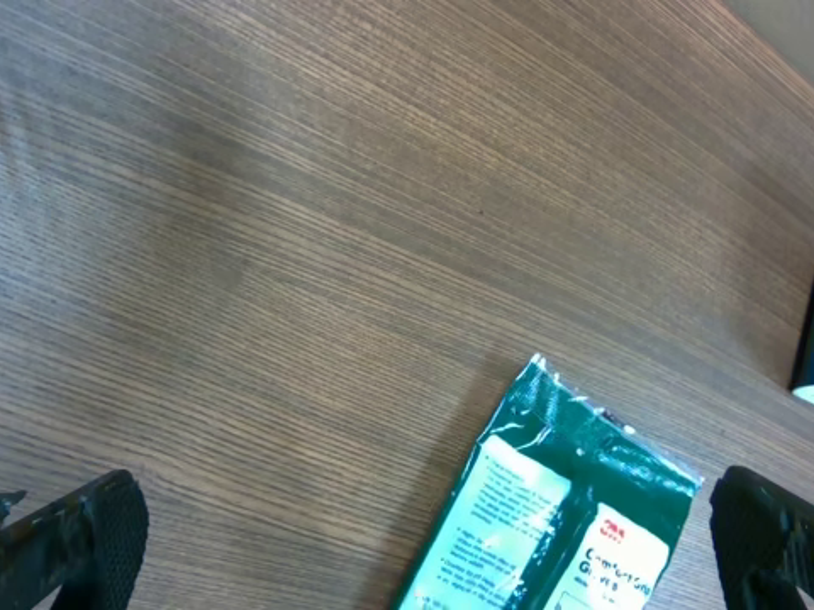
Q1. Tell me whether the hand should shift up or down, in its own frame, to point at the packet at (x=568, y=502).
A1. down

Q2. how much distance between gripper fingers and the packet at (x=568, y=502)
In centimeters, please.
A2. 20.6 centimeters

